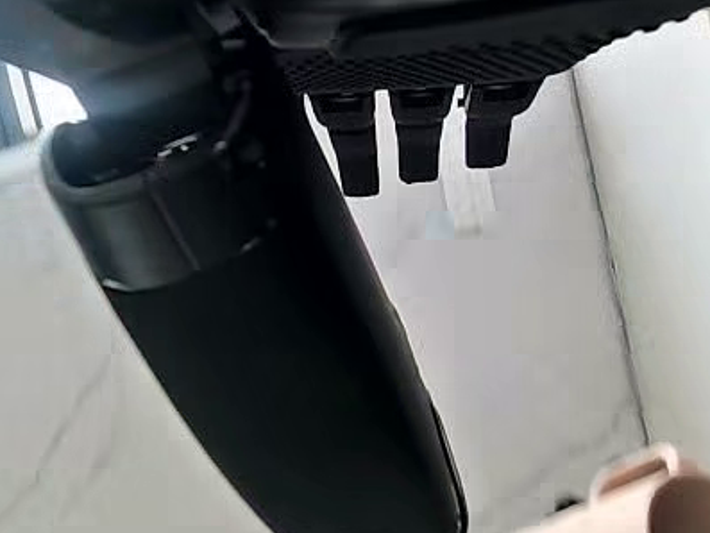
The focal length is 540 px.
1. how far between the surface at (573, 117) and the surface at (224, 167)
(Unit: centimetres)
about 70.7 centimetres
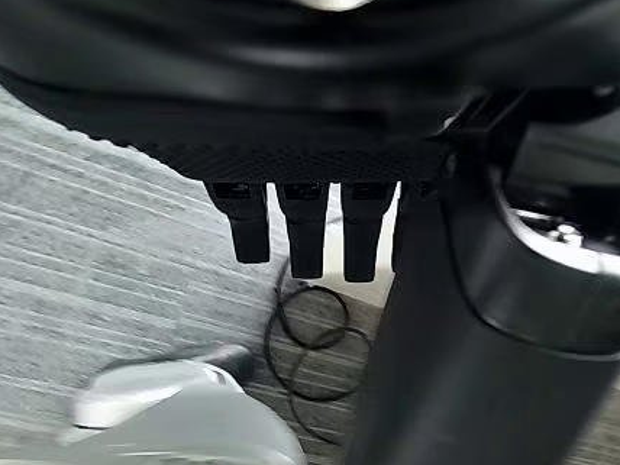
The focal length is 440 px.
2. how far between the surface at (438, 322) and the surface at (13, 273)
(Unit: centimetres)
about 61.3 centimetres
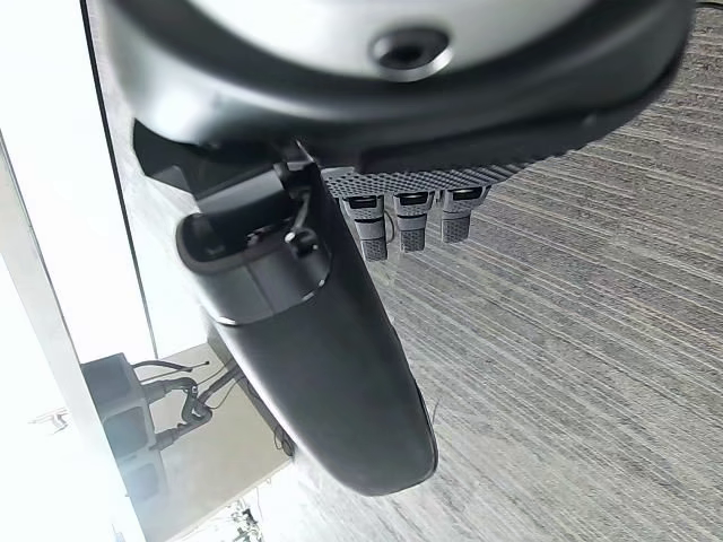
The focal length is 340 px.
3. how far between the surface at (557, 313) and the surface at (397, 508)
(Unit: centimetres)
about 82.9 centimetres
